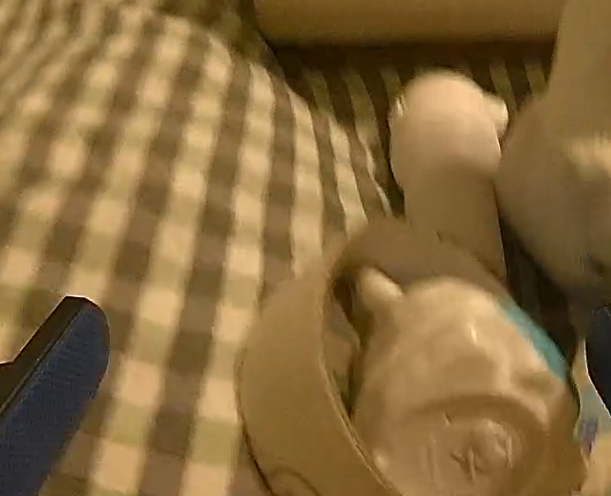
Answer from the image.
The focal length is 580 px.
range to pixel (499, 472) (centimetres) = 10.5
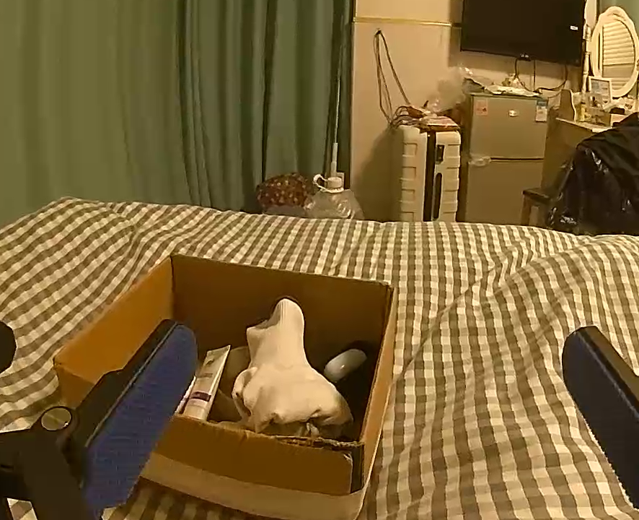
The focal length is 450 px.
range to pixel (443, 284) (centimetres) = 50.6
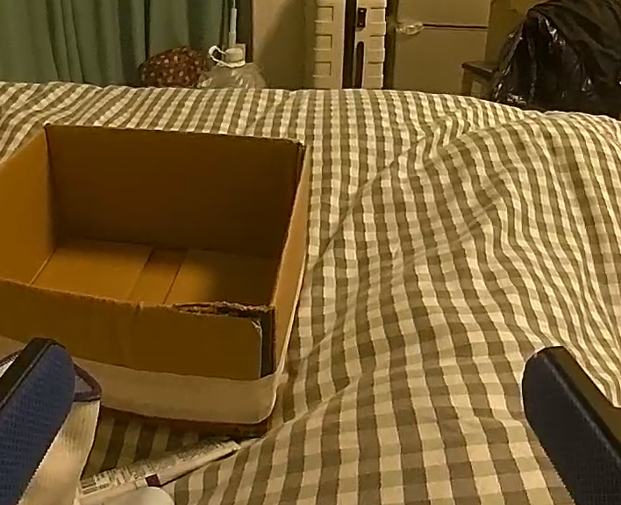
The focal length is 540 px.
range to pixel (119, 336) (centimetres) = 26.0
